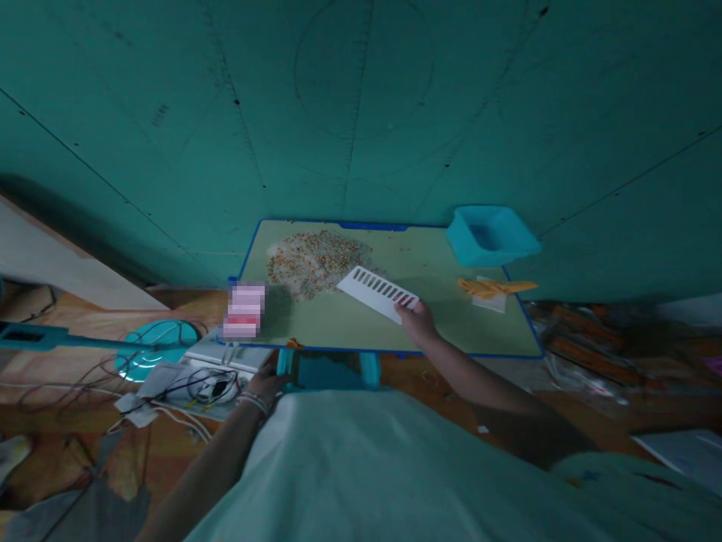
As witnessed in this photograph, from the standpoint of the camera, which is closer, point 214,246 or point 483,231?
point 483,231

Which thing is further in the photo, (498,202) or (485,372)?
(498,202)

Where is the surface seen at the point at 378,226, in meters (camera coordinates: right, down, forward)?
(0.043, -0.164, 0.668)

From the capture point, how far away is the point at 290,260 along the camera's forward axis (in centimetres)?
53.2

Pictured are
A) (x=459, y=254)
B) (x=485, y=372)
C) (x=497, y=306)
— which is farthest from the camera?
(x=459, y=254)

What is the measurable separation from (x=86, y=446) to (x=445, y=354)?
1327mm

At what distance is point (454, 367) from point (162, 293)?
1386 mm

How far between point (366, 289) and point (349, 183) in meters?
0.330

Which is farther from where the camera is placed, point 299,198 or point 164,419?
point 164,419

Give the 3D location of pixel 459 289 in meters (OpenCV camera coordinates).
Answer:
(0.214, 0.054, 0.563)

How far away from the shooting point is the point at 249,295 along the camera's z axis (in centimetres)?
46.3

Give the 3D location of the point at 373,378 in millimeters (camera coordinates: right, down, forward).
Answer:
(20, 269, 450)

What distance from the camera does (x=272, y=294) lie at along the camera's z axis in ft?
1.602

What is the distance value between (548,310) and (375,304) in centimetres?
120.3

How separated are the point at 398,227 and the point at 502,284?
0.307 meters

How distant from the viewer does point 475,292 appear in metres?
0.555

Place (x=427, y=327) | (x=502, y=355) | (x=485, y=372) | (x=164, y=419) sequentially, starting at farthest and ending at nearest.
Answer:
(x=164, y=419) → (x=502, y=355) → (x=427, y=327) → (x=485, y=372)

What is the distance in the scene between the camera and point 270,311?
47.1 cm

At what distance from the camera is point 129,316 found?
1040 mm

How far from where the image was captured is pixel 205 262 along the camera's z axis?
35.82 inches

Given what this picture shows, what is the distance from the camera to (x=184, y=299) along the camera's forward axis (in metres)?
1.105

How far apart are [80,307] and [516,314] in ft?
5.819

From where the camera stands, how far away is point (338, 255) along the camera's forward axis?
554 mm
